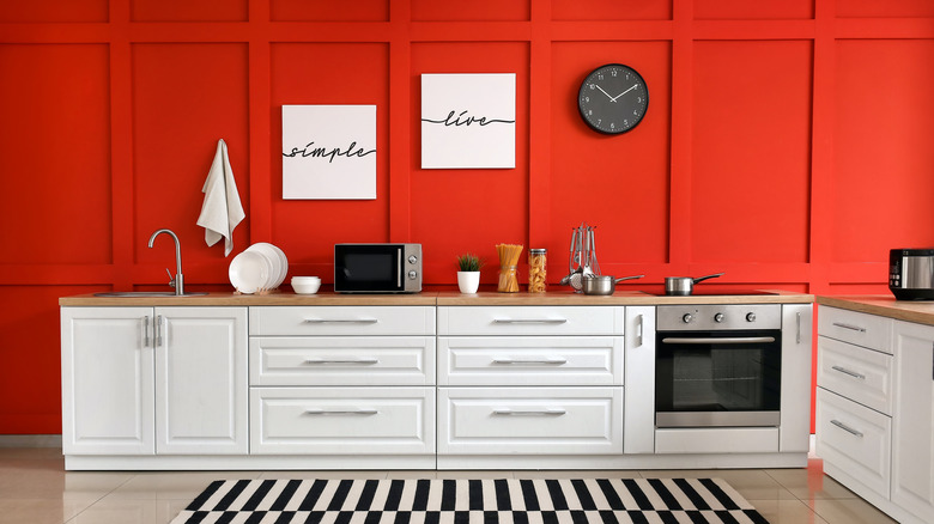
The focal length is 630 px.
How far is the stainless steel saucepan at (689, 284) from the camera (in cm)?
315.0
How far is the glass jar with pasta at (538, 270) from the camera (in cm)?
326.2
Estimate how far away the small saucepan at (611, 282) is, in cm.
305.7
